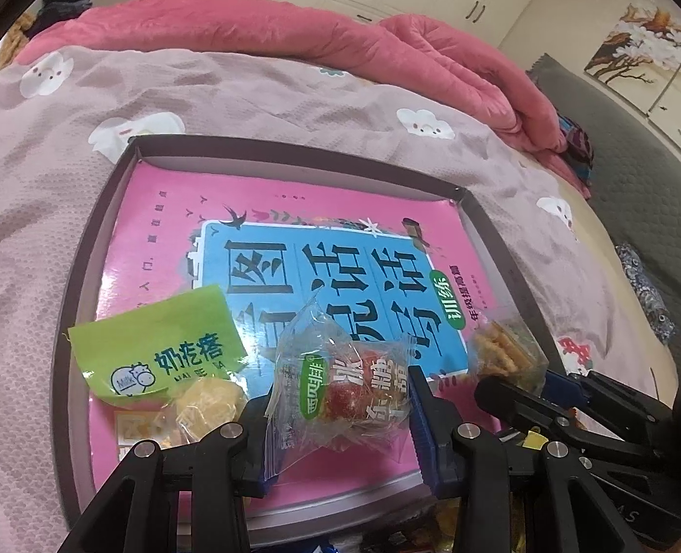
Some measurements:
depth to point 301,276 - 17.9 centimeters.
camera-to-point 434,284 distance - 22.0 centimeters.
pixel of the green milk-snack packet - 164,347
